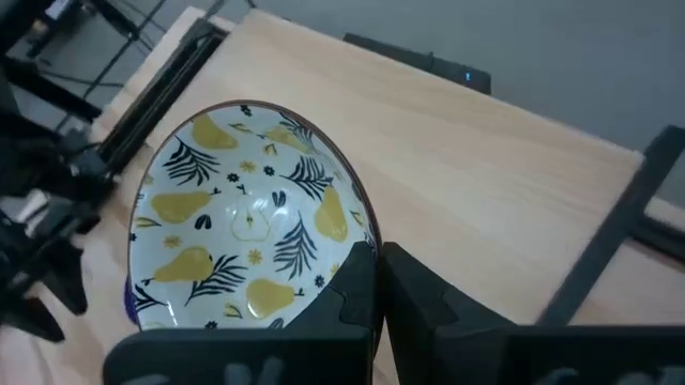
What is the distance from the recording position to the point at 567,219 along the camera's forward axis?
202mm

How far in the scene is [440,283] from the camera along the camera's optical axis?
0.076 metres

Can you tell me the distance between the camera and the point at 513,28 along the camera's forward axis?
1.145 metres

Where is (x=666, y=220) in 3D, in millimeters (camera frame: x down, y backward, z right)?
(23, -296, 278)

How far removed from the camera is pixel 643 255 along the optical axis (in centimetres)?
30.0

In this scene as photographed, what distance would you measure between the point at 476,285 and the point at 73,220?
418 millimetres

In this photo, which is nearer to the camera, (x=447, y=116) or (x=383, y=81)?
(x=447, y=116)

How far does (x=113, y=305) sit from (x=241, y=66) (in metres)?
0.408

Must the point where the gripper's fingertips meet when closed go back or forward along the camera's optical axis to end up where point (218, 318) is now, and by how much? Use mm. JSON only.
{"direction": "forward", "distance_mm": 34}

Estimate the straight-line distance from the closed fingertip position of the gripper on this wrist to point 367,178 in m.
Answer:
0.153

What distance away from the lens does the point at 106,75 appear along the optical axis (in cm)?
211.6

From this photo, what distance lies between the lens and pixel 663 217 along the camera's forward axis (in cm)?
29.7

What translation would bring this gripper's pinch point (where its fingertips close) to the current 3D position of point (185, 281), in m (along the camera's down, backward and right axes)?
(0.019, -0.037, -0.077)

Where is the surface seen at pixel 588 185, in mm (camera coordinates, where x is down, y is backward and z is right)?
(-5, -205, 146)

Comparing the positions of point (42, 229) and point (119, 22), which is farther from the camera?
point (119, 22)

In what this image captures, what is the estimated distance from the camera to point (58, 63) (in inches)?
94.69

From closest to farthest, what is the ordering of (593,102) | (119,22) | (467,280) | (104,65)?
(467,280)
(593,102)
(119,22)
(104,65)

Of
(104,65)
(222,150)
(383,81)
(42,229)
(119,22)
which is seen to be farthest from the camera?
(104,65)

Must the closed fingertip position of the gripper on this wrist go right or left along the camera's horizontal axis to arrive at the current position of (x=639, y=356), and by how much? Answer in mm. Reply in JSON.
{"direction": "right", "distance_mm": 21}

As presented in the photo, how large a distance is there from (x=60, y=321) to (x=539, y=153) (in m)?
0.693

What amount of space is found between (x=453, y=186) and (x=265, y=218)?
136mm

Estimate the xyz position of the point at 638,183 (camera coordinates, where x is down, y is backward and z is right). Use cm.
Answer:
(-0.6, -17.3, 14.9)

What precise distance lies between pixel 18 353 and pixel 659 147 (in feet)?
2.707

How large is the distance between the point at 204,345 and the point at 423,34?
1.410 meters

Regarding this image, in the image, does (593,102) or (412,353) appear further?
(593,102)

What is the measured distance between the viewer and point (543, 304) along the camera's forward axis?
191 millimetres

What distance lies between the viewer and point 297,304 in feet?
0.453
